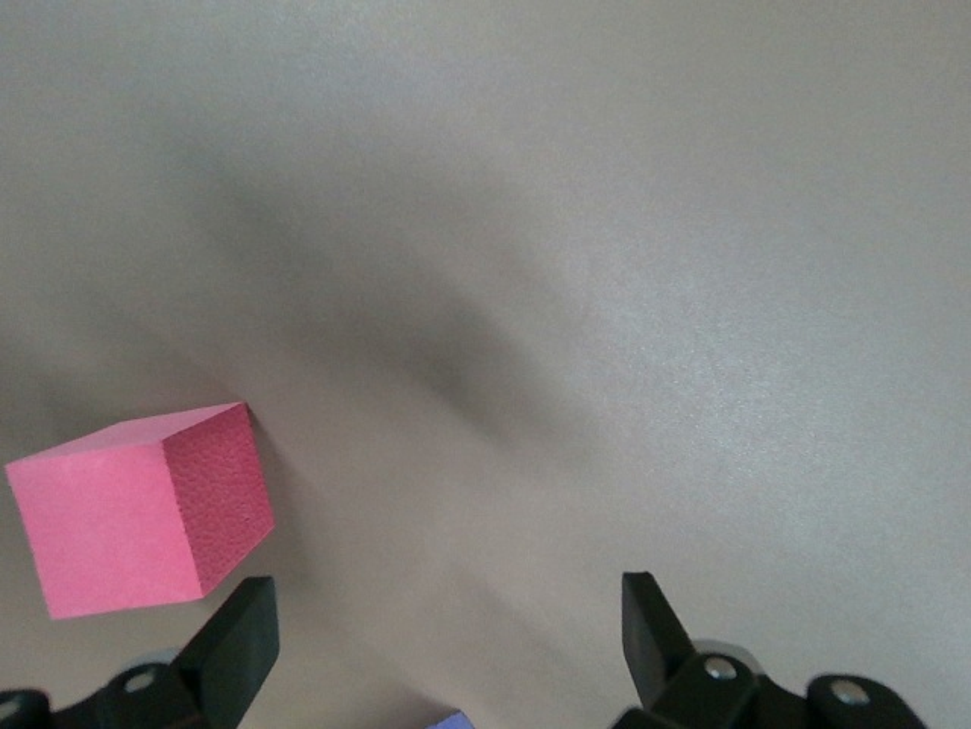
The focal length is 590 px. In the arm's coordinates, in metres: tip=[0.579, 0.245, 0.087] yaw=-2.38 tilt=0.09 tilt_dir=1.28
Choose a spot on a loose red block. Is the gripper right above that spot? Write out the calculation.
Loose red block: at (137, 509)
Where the gripper would land: (478, 473)
Offset right in the picture ~ -0.113 m
Offset up in the picture ~ 0.006 m, ignoring height (the point only appears below the landing spot because of the viewpoint)
Picture right, in the arm's axes = (cos(yaw), sin(yaw)) = (cos(-2.38), sin(-2.38)) = (-0.724, -0.690)
Picture up, in the arm's axes = (-sin(yaw), cos(yaw)) = (0.690, -0.724)
Move = offset right * picture right + offset up * picture up = -0.113 * (-0.724, -0.690) + 0.006 * (0.690, -0.724) = (0.086, 0.074) m
New position = tip + move = (0.579, 0.245) + (0.086, 0.074) = (0.665, 0.319) m
Distance to move = sqrt(0.086**2 + 0.074**2) = 0.113 m
Lined up (within 0.02 m)? 0.113 >= 0.02, so no
